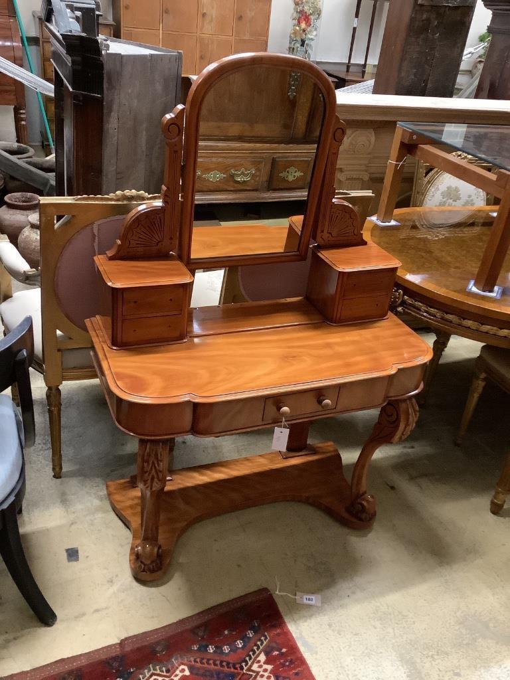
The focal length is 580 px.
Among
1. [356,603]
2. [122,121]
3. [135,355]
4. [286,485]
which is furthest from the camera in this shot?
[122,121]

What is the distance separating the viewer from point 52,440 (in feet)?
7.06

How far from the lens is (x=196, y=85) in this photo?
4.66 feet

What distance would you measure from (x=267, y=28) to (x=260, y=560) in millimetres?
5511

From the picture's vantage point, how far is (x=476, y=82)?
16.1ft

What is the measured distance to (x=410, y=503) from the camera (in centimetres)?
232

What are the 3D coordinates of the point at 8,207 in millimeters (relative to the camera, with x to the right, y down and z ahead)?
(-1645, -886, 3910)

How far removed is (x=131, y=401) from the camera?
1396mm

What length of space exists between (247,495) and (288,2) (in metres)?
6.01

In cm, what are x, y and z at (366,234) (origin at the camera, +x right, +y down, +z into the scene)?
(47, -44, 245)

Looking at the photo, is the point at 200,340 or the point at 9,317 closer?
the point at 200,340

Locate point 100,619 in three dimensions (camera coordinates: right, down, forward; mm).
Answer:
(-465, 841, 1762)

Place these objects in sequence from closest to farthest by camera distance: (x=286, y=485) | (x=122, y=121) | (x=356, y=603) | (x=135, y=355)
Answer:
(x=135, y=355) → (x=356, y=603) → (x=286, y=485) → (x=122, y=121)

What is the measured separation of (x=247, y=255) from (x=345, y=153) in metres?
1.53

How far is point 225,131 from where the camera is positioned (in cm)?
164

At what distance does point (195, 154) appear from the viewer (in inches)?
59.3

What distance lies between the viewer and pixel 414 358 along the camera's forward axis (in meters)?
1.70

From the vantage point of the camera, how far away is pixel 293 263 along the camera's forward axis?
2.11m

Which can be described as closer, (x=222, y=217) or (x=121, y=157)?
(x=222, y=217)

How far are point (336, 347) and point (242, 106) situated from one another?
715 millimetres

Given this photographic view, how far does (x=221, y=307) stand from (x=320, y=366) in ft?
1.31

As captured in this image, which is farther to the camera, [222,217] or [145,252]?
[222,217]

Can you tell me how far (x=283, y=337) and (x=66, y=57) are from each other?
6.26 ft
